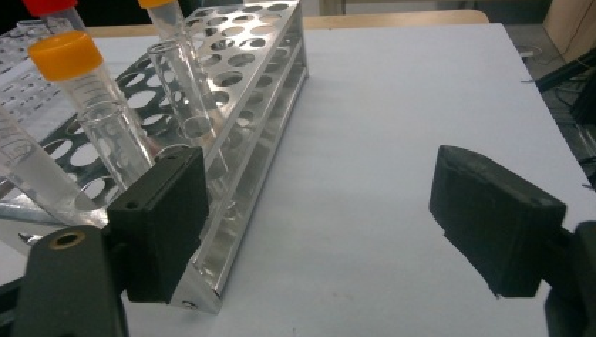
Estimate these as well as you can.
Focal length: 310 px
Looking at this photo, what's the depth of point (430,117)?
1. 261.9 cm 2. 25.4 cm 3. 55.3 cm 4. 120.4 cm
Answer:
2
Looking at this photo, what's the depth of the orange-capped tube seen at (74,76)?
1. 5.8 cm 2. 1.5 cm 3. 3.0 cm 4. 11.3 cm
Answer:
4
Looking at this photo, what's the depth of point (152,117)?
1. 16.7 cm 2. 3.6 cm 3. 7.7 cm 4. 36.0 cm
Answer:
1
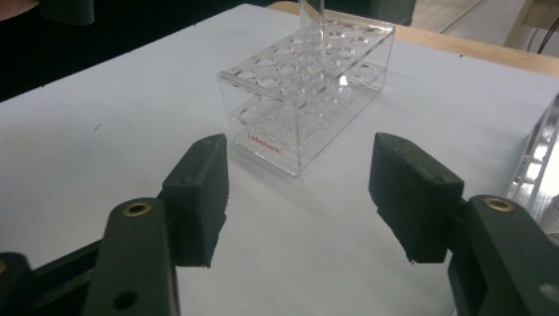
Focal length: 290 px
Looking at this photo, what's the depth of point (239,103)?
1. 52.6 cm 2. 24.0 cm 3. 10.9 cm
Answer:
2
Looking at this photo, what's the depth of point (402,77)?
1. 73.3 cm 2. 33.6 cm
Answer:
2
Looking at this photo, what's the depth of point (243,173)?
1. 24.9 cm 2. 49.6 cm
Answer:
1
